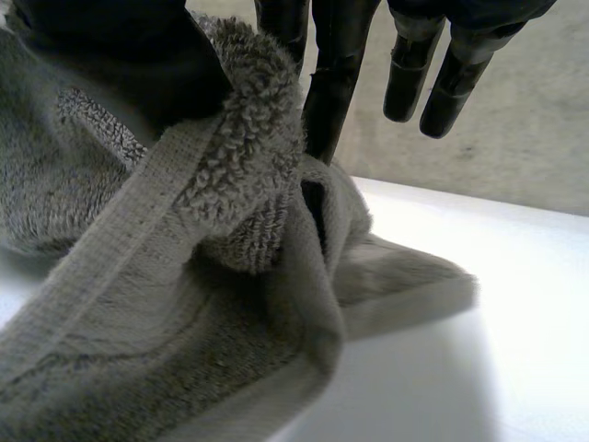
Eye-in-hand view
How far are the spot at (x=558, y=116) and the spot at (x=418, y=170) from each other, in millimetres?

215 millimetres.

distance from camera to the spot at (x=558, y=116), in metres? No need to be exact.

0.54 metres.

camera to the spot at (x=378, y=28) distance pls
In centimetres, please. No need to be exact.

62 centimetres.

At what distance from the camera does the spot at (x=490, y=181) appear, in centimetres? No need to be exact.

60 centimetres.

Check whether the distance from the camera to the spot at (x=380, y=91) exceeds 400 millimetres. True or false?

True.

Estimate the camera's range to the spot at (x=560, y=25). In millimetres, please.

514 millimetres.

